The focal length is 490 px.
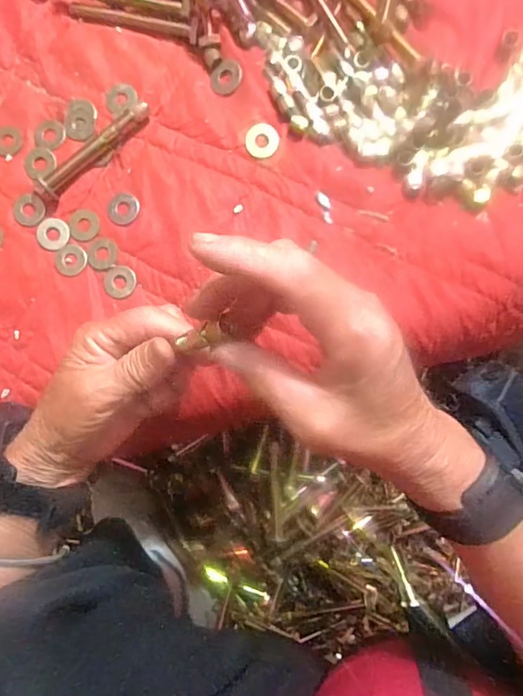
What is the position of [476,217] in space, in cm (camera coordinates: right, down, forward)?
(15.2, -9.2, 36.2)

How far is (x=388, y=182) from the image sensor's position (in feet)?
1.203

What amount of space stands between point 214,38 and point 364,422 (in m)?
0.319

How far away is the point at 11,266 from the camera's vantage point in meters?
0.373

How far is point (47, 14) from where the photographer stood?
38.8 cm

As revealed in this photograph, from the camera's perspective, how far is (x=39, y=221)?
0.375 metres

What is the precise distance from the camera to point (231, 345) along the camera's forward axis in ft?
0.736

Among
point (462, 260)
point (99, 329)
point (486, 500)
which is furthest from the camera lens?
point (462, 260)

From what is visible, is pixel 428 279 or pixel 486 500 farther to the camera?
pixel 428 279

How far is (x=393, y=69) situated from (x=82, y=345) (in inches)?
11.60

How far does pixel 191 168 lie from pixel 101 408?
0.664 ft

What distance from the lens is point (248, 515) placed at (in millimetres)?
520

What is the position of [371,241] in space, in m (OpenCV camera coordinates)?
(0.080, -0.077, 0.369)

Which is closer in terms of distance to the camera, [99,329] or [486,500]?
[486,500]

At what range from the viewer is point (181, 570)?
1.752ft

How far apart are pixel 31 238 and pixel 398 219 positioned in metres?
0.276

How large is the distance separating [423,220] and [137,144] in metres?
0.222

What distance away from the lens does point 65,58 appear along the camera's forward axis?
390 mm

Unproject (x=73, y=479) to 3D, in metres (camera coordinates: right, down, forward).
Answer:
(-0.121, 0.085, 0.309)

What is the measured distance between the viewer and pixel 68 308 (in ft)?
1.202

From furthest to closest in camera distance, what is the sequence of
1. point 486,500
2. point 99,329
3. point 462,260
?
point 462,260 → point 99,329 → point 486,500

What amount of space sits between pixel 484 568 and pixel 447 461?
0.072 m
